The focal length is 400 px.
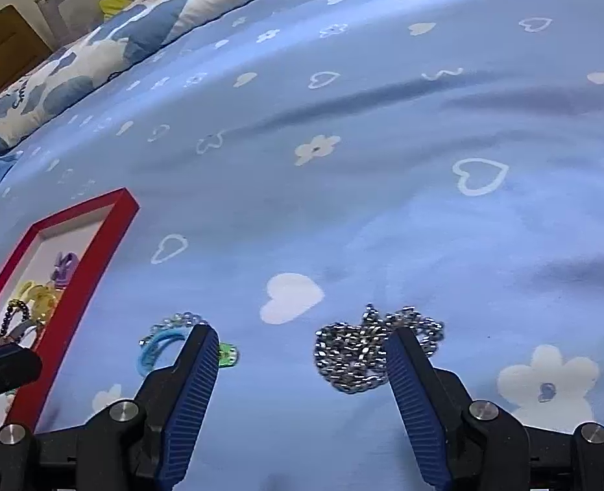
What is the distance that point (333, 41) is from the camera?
46.5 centimetres

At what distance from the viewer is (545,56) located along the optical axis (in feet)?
0.87

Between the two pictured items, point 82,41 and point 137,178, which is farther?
point 82,41

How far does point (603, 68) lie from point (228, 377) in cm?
34.5

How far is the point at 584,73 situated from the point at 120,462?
34.8cm

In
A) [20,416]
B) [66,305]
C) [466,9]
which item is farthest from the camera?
[466,9]

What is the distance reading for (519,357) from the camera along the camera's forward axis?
0.466 feet

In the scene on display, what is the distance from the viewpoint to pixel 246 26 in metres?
0.71

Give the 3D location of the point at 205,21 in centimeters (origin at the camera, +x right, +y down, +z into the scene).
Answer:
(-24.8, -57.3, 88.9)

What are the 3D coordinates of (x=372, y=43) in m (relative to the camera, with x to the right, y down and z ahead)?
(0.083, -0.236, 0.420)

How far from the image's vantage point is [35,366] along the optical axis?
16.9cm

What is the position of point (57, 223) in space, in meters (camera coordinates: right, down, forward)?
(-0.315, -0.026, 0.446)

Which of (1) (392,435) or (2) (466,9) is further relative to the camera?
(2) (466,9)

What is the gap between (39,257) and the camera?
44.0 cm

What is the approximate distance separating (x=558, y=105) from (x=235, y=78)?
16.87 inches

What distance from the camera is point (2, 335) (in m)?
0.35

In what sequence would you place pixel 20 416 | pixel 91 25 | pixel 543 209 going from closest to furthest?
pixel 543 209 → pixel 20 416 → pixel 91 25

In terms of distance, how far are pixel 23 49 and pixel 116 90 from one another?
108.3 cm

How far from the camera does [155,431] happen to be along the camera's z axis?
0.07 metres

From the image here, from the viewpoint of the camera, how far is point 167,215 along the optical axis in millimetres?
356

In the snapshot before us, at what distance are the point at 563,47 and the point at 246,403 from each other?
36.6 cm

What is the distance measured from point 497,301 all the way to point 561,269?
3.5cm

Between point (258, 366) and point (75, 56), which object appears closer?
point (258, 366)
